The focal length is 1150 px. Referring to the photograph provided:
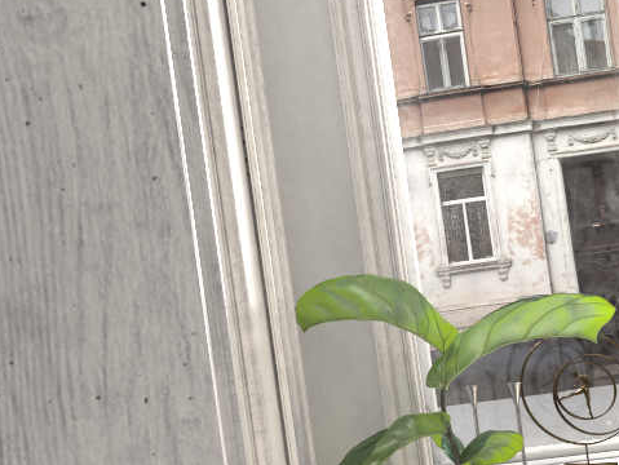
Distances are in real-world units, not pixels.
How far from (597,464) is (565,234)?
2.37 ft

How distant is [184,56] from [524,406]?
104 inches

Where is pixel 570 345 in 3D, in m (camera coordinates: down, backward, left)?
(0.36, -3.72, -0.82)

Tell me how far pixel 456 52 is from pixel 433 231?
57 centimetres

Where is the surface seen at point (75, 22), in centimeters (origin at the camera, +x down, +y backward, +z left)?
(-4, -22, 5)

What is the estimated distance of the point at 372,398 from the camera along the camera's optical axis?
3.20m

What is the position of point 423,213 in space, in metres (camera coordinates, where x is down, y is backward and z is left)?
(-0.06, -3.73, -0.36)

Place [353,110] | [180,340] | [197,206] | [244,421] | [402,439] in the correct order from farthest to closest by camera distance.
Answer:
[353,110], [402,439], [244,421], [197,206], [180,340]

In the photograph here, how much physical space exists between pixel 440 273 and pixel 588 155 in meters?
0.58

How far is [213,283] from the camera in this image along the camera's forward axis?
4.28 ft

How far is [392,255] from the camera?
10.5 ft

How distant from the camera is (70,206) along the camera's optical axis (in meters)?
0.22

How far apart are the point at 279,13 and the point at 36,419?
10.1 feet

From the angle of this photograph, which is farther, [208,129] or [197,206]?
[208,129]

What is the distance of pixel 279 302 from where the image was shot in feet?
8.41

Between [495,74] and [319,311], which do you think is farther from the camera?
[495,74]

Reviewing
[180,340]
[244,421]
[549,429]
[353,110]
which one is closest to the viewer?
[180,340]

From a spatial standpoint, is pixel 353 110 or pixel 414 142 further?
pixel 414 142

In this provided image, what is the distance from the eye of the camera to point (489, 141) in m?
3.74

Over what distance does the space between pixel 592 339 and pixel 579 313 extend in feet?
0.24

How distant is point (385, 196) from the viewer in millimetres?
3211

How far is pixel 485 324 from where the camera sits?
273 cm

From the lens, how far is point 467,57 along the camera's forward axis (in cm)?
375
